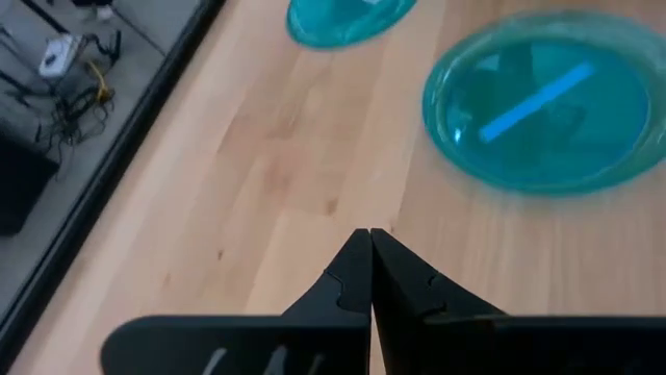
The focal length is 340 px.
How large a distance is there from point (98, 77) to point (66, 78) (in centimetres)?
26.9

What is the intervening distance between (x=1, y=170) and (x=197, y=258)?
2.30 metres

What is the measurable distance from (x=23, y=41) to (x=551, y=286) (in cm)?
396.3

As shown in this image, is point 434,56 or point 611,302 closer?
point 611,302

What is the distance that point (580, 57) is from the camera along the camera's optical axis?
0.24 m

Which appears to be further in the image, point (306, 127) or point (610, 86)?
point (306, 127)

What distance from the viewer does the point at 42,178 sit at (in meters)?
1.99

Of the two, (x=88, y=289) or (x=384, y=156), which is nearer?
(x=384, y=156)

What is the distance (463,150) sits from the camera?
24.1 centimetres

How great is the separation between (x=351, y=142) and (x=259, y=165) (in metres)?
0.09

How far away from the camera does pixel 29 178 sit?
1.93 metres

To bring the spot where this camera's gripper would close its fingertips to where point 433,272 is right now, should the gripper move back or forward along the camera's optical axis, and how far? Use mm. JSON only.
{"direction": "back", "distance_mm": 35}

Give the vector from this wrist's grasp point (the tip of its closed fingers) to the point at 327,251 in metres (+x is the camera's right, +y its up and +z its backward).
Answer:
(-0.016, -0.025, -0.133)

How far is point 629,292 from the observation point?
0.574ft

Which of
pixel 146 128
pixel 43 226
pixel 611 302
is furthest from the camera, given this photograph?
pixel 43 226

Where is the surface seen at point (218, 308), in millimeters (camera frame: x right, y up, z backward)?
(-88, -88, -251)

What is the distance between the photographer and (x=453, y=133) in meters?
0.25

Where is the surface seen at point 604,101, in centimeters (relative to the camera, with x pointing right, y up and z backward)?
(18.0, 6.0, -22.4)

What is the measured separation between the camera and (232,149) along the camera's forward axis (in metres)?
0.32

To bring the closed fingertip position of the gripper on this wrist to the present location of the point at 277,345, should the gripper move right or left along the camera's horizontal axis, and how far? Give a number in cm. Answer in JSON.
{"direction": "left", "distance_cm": 1.6}

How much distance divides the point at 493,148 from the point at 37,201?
100.98 inches

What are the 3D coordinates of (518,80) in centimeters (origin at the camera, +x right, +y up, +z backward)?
(13.8, 8.3, -25.2)

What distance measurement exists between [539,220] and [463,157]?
6.3 centimetres

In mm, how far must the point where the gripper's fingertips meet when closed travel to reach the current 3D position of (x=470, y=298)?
49

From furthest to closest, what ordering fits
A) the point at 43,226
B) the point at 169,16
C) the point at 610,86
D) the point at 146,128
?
the point at 169,16, the point at 43,226, the point at 146,128, the point at 610,86

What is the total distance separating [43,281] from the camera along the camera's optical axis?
0.31 metres

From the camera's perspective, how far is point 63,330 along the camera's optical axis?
0.29 m
